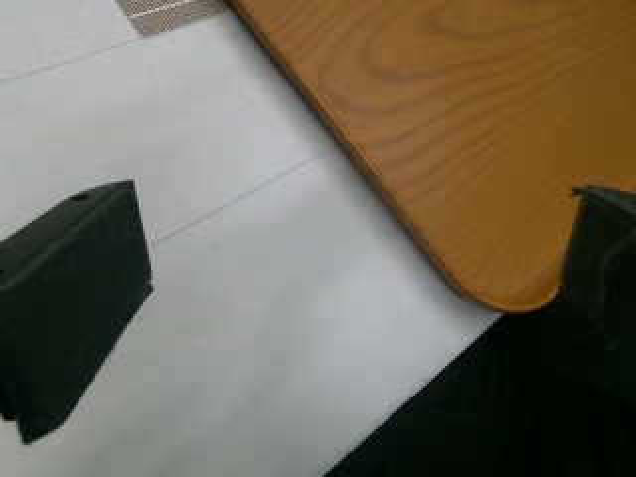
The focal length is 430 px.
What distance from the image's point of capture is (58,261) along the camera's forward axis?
0.212ft

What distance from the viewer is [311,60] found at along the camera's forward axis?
213 mm

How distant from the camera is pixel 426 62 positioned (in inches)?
9.07

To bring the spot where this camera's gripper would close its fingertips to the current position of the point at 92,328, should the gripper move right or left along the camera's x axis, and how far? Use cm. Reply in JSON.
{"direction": "left", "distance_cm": 4.5}

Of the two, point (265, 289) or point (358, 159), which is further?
point (358, 159)

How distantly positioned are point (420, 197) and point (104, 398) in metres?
0.150

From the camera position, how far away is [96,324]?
0.075m

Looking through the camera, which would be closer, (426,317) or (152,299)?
(152,299)

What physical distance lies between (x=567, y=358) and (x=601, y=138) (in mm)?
134

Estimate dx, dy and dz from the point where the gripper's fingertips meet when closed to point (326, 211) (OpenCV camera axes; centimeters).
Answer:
(-0.3, -0.7, 8.3)

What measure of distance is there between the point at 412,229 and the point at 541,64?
148 mm

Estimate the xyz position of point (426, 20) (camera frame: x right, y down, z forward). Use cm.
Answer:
(6.1, -12.3, 24.1)

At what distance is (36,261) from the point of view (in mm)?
61

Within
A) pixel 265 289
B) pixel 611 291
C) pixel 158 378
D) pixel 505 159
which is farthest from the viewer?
pixel 505 159

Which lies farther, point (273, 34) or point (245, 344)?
point (273, 34)

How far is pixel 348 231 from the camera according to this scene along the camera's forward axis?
0.190 meters

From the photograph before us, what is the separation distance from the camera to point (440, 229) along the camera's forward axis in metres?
0.197

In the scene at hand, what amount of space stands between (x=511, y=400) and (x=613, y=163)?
150mm

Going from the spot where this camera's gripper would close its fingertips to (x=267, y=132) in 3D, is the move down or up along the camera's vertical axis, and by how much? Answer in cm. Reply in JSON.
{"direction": "up", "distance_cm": 4.4}

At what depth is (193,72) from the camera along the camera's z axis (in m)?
0.201

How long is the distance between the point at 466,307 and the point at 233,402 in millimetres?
106

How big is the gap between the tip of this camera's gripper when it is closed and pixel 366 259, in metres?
0.082

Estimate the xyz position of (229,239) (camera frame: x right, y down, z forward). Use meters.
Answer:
(-0.036, 0.000, 0.176)

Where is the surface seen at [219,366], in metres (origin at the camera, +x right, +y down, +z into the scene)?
(-0.036, 0.047, 0.158)

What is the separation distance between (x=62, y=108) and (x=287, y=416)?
0.153 m

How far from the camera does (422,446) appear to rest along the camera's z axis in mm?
164

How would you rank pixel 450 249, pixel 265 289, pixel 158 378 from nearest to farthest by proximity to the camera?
pixel 158 378 < pixel 265 289 < pixel 450 249
